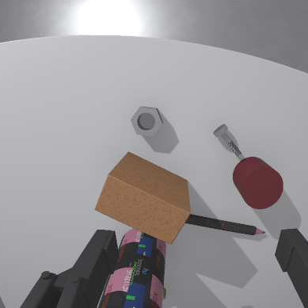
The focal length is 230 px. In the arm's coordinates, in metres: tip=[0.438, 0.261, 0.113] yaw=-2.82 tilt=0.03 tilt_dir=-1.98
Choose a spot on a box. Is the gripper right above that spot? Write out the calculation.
Box: at (146, 197)
Going straight down, the gripper lands at: (190, 180)
Offset right in the picture ≈ -0.035 m
Offset up in the picture ≈ 0.014 m, after correcting for the viewing angle (in raw pixels, the point is below the landing spot)
Picture right, in the arm's axes = (cos(yaw), sin(yaw)) = (cos(-2.82), sin(-2.82)) = (-0.949, -0.316)
Picture up, in the arm's axes = (-sin(yaw), cos(yaw)) = (0.316, -0.949)
Move = offset right × picture right + offset up × picture up = -0.035 × (-0.949, -0.316) + 0.014 × (0.316, -0.949) = (0.038, -0.002) m
Goal = tip + move = (0.438, 0.261) + (0.038, -0.002) = (0.476, 0.259) m
Distance to move = √(0.038² + (-0.002)²) = 0.038 m
Lined up (within 0.02 m)? 0.038 ≥ 0.02, so no
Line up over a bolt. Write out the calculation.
Bolt: at (226, 139)
Going straight down, the gripper lands at: (190, 180)
Offset right in the picture ≈ 0.033 m
Offset up in the picture ≈ 0.046 m
Picture right, in the arm's axes = (cos(yaw), sin(yaw)) = (cos(-2.82), sin(-2.82)) = (-0.949, -0.316)
Picture up, in the arm's axes = (-sin(yaw), cos(yaw)) = (0.316, -0.949)
Move = offset right × picture right + offset up × picture up = 0.033 × (-0.949, -0.316) + 0.046 × (0.316, -0.949) = (-0.017, -0.054) m
Goal = tip + move = (0.438, 0.261) + (-0.017, -0.054) = (0.421, 0.207) m
Distance to move = √((-0.017)² + (-0.054)²) = 0.057 m
Lined up already (within 0.02 m)? 0.057 ≥ 0.02, so no
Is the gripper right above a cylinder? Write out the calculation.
Cylinder: at (258, 182)
Going straight down, the gripper lands at: (190, 180)
Offset right in the picture ≈ 0.058 m
Offset up in the picture ≈ 0.012 m
Picture right, in the arm's axes = (cos(yaw), sin(yaw)) = (cos(-2.82), sin(-2.82)) = (-0.949, -0.316)
Picture up, in the arm's axes = (-sin(yaw), cos(yaw)) = (0.316, -0.949)
Move = offset right × picture right + offset up × picture up = 0.058 × (-0.949, -0.316) + 0.012 × (0.316, -0.949) = (-0.051, -0.030) m
Goal = tip + move = (0.438, 0.261) + (-0.051, -0.030) = (0.387, 0.231) m
Distance to move = √((-0.051)² + (-0.030)²) = 0.059 m
Lined up (within 0.02 m)? 0.059 ≥ 0.02, so no
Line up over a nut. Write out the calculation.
Nut: at (139, 127)
Going straight down, the gripper lands at: (190, 180)
Offset right in the picture ≈ -0.047 m
Offset up in the picture ≈ 0.057 m
Picture right, in the arm's axes = (cos(yaw), sin(yaw)) = (cos(-2.82), sin(-2.82)) = (-0.949, -0.316)
Picture up, in the arm's axes = (-sin(yaw), cos(yaw)) = (0.316, -0.949)
Move = offset right × picture right + offset up × picture up = -0.047 × (-0.949, -0.316) + 0.057 × (0.316, -0.949) = (0.063, -0.039) m
Goal = tip + move = (0.438, 0.261) + (0.063, -0.039) = (0.501, 0.222) m
Distance to move = √(0.063² + (-0.039)²) = 0.074 m
Lined up already (within 0.02 m)? 0.074 ≥ 0.02, so no
